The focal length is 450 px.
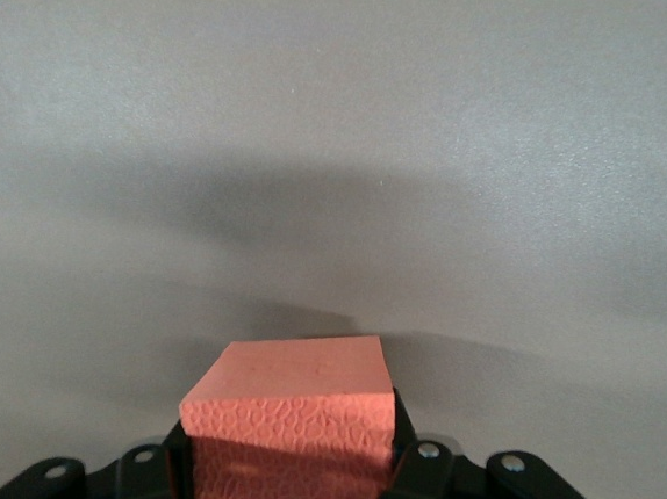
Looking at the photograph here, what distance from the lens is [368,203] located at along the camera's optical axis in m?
0.198

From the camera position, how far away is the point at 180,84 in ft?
0.666

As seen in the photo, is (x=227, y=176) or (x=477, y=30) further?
(x=227, y=176)

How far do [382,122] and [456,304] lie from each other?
85mm

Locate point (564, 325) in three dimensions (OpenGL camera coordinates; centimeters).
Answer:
(9.8, -3.2, -19.2)

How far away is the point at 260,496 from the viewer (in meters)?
0.122

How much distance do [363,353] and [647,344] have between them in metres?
0.126

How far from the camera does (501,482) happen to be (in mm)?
101

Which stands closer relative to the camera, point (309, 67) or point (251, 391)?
point (251, 391)

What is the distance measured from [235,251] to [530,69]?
5.85 inches

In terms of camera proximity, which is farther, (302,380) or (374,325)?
(374,325)

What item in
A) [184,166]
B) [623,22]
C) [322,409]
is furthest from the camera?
[184,166]

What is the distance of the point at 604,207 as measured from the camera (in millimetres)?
183

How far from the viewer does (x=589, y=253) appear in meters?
0.186

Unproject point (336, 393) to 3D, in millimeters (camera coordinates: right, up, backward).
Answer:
(1, -38, -119)

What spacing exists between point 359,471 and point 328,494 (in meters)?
0.011

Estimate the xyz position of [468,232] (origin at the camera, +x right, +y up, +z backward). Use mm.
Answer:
(58, 7, -193)

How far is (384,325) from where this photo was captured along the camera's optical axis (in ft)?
0.672

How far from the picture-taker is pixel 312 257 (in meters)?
0.205

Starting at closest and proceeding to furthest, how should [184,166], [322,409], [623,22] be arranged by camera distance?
[322,409], [623,22], [184,166]

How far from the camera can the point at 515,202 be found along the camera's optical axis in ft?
0.616

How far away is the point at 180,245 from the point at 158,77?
0.258 feet

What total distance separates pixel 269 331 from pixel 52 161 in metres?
0.137
